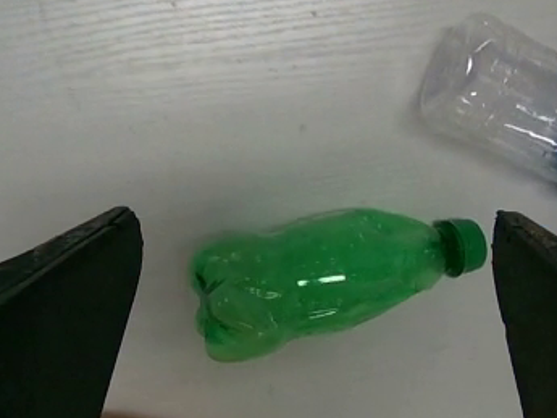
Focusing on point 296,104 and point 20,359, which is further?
point 296,104

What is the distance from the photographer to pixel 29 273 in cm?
10.6

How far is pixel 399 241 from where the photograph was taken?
0.33 m

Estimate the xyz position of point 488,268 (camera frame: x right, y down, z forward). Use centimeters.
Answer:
(12.7, 3.6, 37.9)

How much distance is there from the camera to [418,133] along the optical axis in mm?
358

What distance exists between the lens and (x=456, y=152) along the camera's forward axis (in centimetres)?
36.3

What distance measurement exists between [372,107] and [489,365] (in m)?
0.18

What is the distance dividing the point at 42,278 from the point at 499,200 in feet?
1.03

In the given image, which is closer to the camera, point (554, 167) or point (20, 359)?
point (20, 359)

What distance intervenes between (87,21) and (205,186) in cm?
10.5

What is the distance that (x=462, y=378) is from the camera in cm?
39.0

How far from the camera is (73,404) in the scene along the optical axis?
120 millimetres

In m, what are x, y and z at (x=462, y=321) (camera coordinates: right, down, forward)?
(0.112, 0.068, 0.383)

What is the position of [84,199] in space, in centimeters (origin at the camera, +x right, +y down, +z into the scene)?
(-10.2, -0.6, 34.6)

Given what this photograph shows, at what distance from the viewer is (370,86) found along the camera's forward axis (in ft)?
1.15

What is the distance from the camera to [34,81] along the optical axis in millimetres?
331

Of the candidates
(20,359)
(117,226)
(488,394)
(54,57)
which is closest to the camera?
(20,359)

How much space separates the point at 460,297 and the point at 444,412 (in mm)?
73

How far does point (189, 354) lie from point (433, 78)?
0.20m

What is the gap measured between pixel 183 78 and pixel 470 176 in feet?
0.57

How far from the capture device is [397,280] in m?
0.32

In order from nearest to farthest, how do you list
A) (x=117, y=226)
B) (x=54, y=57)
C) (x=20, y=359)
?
(x=20, y=359) → (x=117, y=226) → (x=54, y=57)
